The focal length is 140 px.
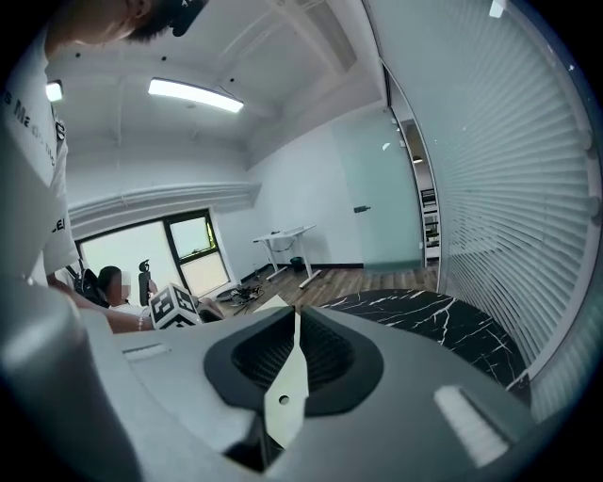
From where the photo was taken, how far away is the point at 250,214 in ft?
10.748

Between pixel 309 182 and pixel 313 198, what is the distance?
0.923 feet

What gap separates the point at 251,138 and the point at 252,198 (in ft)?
4.691

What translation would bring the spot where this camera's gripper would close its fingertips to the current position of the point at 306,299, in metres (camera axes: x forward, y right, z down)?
(1.734, 0.122, 0.827)

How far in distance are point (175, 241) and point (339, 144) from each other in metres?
3.270

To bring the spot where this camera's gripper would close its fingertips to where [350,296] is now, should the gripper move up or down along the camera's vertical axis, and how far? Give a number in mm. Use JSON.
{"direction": "down", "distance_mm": 240}

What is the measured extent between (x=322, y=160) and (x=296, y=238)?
1.533m

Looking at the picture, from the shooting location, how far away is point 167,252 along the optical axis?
2.047 metres

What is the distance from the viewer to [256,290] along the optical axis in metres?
2.411

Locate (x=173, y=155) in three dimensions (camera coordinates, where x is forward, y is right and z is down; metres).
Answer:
(1.860, -2.216, -1.420)

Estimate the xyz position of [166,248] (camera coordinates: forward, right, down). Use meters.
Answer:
(2.043, -2.395, 0.233)

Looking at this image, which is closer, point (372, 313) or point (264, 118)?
point (372, 313)

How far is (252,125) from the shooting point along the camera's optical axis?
2.577m

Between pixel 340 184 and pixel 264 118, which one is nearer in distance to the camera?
pixel 340 184

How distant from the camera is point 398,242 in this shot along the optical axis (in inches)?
68.54

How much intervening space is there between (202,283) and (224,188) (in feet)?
6.440

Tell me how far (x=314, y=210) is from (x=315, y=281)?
1212mm

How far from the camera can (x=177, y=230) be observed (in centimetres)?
223.6

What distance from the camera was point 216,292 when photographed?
2615 mm

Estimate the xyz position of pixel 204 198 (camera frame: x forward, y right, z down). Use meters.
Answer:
(2.449, -1.816, -0.725)

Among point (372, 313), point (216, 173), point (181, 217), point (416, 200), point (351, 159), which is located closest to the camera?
point (372, 313)

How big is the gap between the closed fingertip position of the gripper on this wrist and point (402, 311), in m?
0.563

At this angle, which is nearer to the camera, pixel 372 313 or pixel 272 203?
pixel 372 313

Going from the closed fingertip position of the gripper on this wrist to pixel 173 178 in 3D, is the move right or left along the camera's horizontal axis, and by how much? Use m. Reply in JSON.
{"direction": "left", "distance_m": 2.140}

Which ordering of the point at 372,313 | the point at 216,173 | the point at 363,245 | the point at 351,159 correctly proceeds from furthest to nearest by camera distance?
the point at 216,173 > the point at 363,245 > the point at 351,159 > the point at 372,313

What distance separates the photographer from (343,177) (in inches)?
78.40

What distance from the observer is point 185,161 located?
2044mm
